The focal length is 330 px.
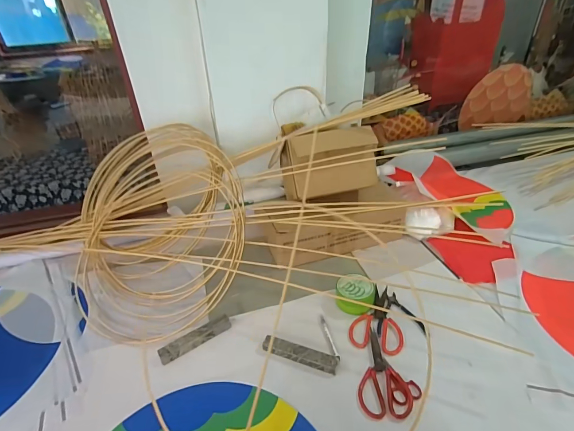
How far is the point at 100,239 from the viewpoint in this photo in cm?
105.4

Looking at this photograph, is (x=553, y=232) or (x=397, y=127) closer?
(x=553, y=232)

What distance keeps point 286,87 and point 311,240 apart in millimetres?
538

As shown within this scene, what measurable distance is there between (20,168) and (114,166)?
106.6 centimetres

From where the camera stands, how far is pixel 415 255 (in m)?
1.081

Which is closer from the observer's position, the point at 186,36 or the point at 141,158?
the point at 186,36

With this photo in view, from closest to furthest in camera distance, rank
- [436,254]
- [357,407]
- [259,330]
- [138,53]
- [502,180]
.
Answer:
[357,407] → [259,330] → [436,254] → [138,53] → [502,180]

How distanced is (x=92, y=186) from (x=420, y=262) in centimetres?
113.2

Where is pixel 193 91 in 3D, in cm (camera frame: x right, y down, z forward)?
(-35.2, -46.7, 125.4)

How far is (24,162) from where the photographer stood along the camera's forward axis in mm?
1880

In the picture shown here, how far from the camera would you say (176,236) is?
0.989 meters

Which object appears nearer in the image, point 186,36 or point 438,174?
point 186,36

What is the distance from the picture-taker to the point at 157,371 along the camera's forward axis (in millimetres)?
762

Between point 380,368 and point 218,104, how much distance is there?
0.936 m

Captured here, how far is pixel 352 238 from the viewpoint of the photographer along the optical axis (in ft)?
3.468

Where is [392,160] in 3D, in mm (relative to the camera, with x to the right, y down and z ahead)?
(463, -240, 1461)

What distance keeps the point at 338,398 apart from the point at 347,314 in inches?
8.72

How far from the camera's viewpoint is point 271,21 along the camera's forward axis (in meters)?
1.045

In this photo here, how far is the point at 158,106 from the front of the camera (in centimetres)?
127.7

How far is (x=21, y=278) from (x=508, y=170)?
1.876 meters

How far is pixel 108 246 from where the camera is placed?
3.494ft

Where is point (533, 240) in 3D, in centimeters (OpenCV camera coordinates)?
(81.2, 8.2, 109.9)

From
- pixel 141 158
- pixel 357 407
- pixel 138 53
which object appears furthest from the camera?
pixel 141 158
